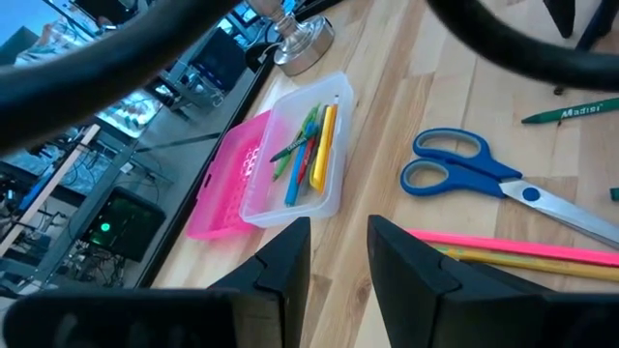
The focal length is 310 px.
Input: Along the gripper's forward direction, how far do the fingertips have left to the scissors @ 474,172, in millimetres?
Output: ~151 mm
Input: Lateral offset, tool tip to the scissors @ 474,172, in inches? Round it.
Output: right 5 in
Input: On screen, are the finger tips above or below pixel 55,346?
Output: above
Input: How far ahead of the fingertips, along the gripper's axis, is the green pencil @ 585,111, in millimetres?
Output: ~143 mm
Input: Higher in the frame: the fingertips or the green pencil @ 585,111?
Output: the green pencil @ 585,111
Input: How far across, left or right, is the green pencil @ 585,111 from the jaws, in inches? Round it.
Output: right 8 in
